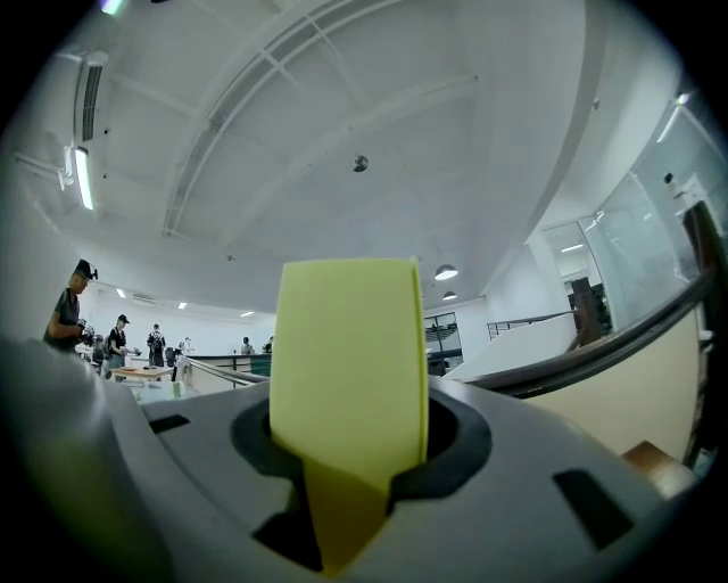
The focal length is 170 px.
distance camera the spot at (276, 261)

approximately 4.40 m

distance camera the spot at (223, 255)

approximately 3.35 m

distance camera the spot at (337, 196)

approximately 2.68 m

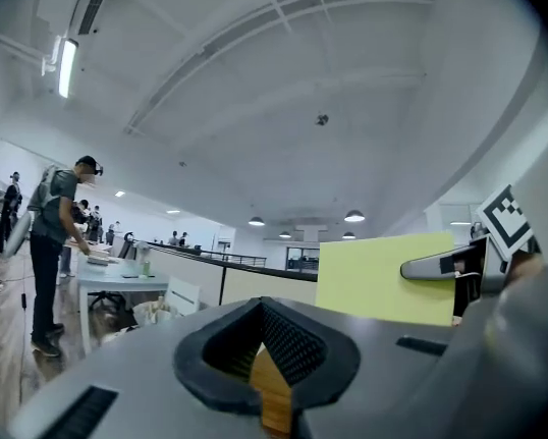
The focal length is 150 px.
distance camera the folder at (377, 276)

approximately 0.22 m

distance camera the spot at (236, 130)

approximately 2.84 m

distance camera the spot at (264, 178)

approximately 4.56 m

